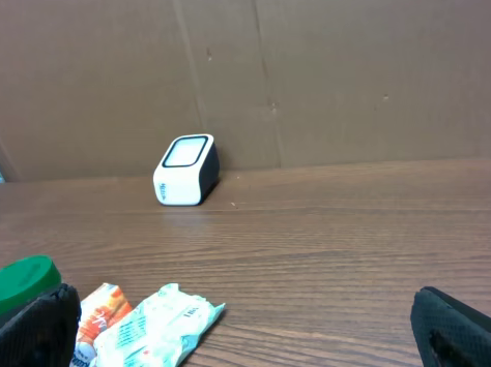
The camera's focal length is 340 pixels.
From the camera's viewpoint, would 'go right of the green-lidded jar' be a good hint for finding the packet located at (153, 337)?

yes

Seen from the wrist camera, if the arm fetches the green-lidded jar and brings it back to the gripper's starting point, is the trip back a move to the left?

no

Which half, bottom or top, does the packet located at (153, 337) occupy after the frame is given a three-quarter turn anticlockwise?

top

